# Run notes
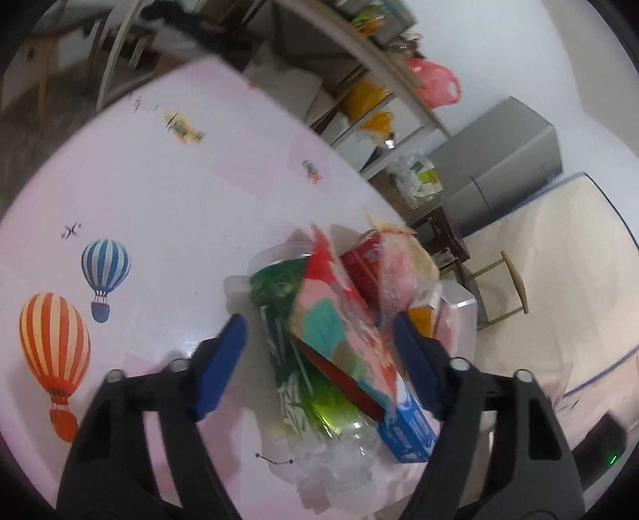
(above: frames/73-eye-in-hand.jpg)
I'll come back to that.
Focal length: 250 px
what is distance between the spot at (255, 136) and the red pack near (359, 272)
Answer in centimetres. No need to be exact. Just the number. 24
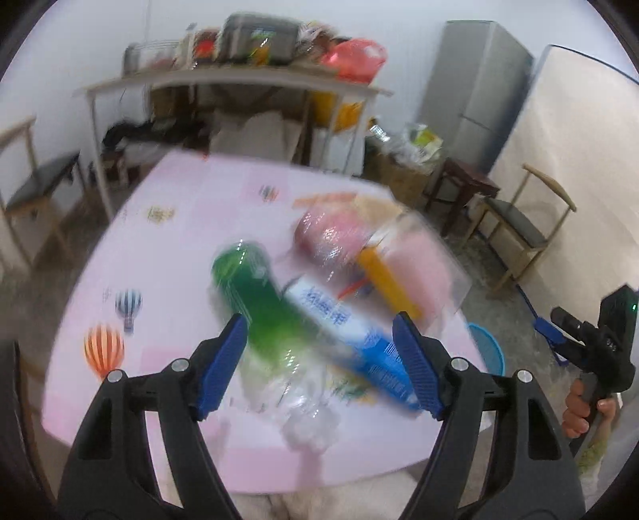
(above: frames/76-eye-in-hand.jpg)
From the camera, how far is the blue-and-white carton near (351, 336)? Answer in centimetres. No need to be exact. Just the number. 24
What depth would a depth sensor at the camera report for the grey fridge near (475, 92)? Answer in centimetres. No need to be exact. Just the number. 118
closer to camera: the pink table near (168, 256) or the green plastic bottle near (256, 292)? green plastic bottle
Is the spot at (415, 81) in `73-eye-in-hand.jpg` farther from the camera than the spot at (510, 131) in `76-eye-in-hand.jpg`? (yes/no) no
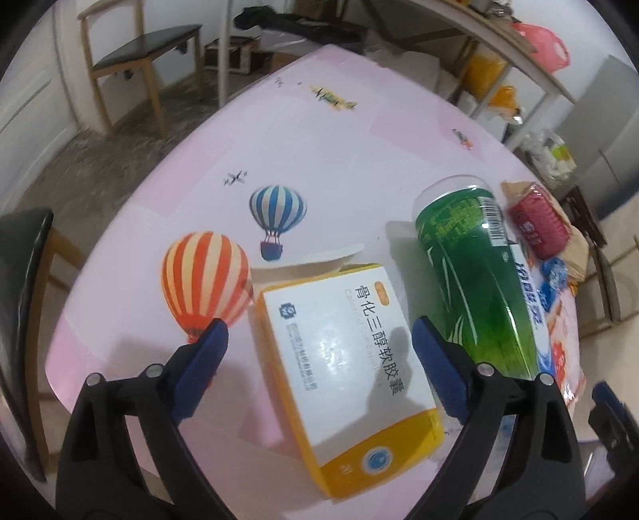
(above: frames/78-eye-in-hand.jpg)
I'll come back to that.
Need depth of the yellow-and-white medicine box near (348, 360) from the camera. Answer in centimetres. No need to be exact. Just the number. 11
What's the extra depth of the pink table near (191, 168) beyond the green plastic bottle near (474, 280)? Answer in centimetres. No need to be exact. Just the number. 5
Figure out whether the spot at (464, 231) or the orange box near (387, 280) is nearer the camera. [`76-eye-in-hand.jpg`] orange box near (387, 280)
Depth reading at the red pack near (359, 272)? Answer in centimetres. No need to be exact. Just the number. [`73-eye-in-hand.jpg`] 30
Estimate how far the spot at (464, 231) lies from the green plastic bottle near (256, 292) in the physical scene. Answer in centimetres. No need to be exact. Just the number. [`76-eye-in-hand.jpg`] 174
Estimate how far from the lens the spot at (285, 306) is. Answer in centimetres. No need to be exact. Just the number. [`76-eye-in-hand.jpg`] 25
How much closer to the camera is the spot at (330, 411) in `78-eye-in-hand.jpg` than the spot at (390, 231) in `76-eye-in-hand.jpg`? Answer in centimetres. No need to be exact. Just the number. 21
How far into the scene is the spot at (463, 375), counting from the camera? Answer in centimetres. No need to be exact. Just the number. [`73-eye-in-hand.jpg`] 6
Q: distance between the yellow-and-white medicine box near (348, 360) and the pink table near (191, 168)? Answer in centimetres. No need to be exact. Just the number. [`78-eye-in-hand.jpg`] 18
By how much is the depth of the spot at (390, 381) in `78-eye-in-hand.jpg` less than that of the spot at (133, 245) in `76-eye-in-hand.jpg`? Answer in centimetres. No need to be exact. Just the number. 20
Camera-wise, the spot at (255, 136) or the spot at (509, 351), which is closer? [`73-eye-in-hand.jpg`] spot at (255, 136)
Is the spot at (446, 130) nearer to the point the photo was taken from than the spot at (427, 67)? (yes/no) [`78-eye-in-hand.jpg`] yes
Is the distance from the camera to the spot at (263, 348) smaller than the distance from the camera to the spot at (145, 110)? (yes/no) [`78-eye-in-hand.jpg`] yes
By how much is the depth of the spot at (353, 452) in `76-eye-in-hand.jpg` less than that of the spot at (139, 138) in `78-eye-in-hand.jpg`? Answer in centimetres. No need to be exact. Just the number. 56
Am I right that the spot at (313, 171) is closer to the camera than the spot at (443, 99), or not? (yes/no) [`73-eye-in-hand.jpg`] yes
